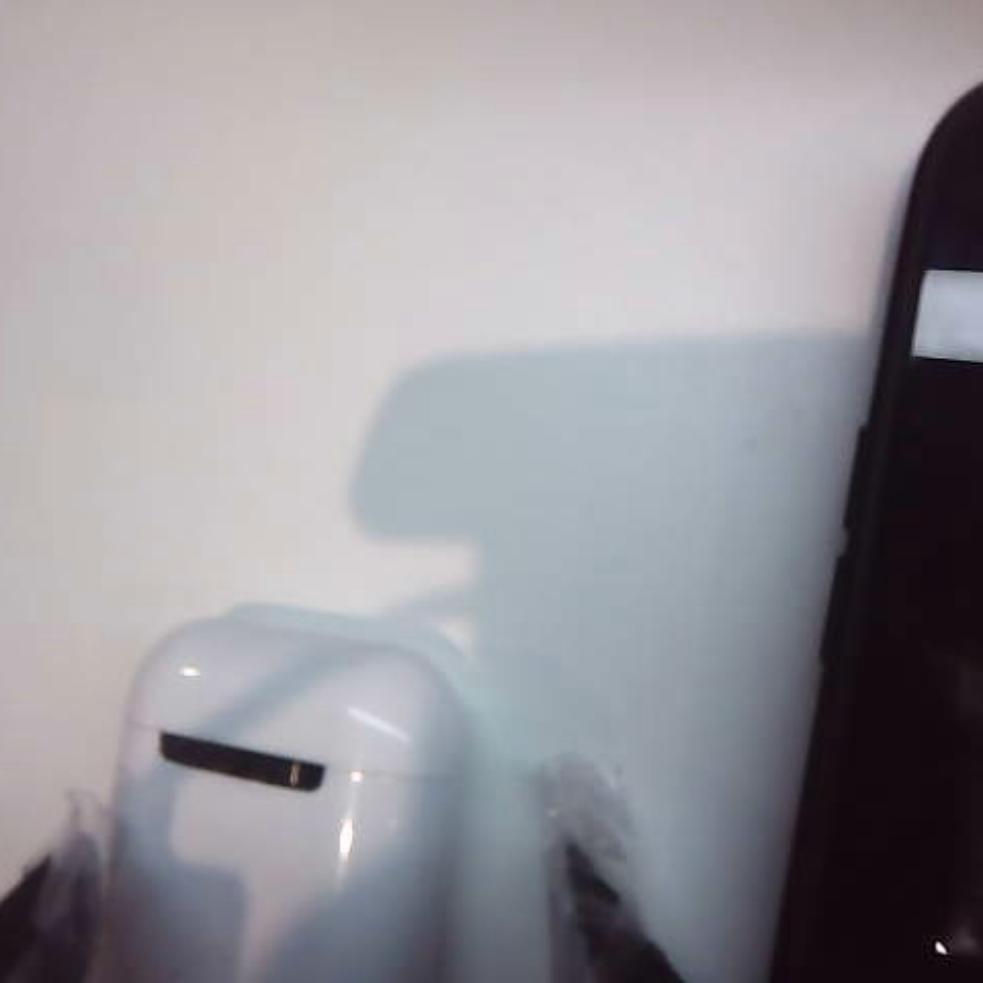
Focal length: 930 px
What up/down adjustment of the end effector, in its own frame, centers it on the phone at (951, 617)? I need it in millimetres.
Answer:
Up by 23 mm.
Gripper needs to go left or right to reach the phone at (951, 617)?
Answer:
Right.
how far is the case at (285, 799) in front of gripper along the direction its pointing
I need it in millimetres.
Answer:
7 mm.
